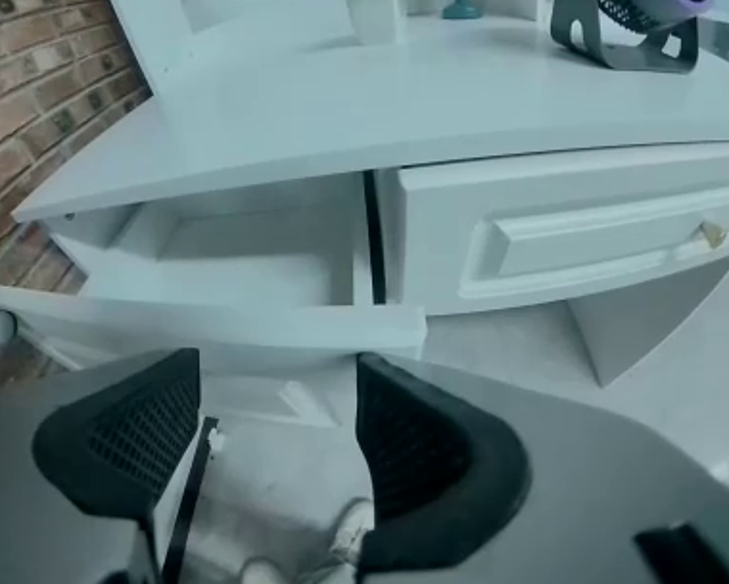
Q1. Find any white desk drawer. Give the pixel, then the depth in inches.
A1. (215, 317), 4.2 in

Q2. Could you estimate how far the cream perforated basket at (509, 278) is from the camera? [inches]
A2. cream perforated basket not visible

